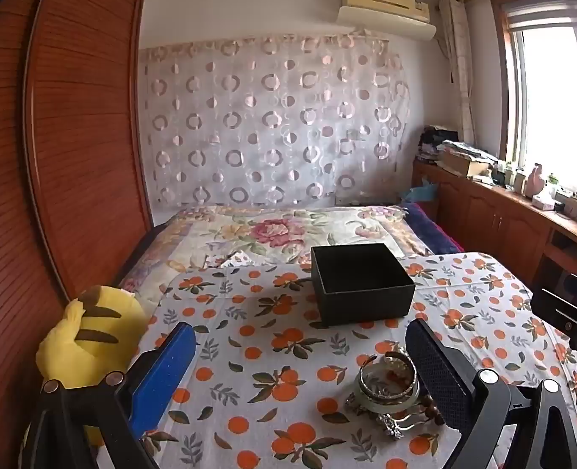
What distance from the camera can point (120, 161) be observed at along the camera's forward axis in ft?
3.200

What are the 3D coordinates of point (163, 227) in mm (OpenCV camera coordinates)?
(-676, -46, 1300)

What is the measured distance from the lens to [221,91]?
185.4cm

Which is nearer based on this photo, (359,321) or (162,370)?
(162,370)

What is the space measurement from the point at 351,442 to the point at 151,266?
34.97 inches

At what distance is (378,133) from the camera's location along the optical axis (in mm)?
2052

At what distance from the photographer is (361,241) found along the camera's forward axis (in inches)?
45.78

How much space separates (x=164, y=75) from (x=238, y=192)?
4.179 ft

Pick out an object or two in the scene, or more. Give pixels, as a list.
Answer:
- yellow plush [84,342]
- slatted wooden wardrobe [80,139]

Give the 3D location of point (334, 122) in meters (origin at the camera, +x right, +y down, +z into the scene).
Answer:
(0.370, -0.944, 2.020)

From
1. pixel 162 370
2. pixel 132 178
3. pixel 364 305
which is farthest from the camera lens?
pixel 132 178

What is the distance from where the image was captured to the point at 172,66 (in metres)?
1.706

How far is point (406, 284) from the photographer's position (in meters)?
0.335

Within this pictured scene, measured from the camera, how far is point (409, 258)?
1.580 ft

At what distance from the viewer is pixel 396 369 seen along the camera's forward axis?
0.811ft

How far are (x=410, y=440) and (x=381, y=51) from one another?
2.484 metres

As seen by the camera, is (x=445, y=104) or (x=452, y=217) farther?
(x=445, y=104)

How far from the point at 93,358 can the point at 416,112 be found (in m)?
2.622
